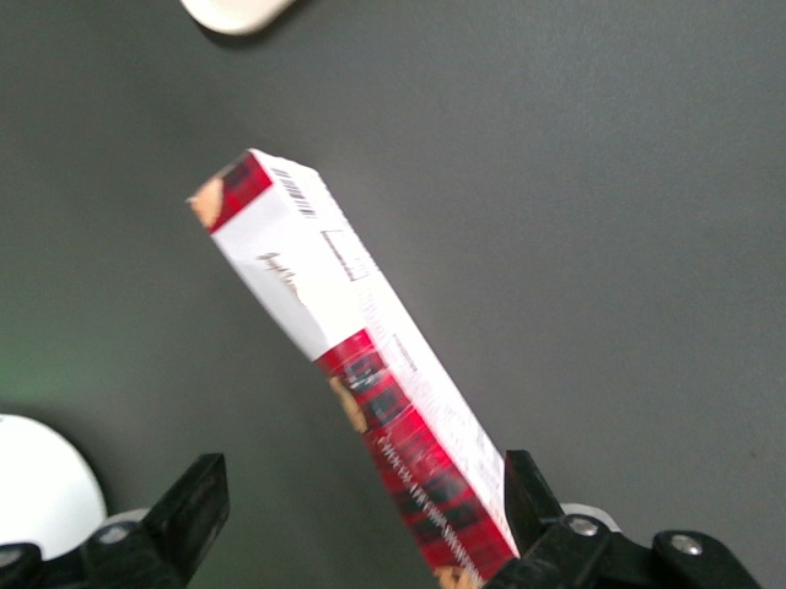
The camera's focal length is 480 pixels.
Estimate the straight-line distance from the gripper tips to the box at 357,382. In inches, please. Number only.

1.6

